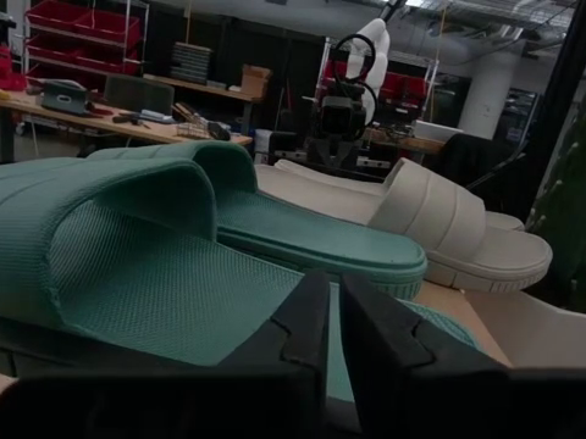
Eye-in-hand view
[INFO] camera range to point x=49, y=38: 4.3 m
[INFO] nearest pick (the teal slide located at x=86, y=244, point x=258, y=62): The teal slide located at x=86, y=244
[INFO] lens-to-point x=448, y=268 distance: 0.3 m
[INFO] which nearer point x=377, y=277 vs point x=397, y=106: Point x=377, y=277
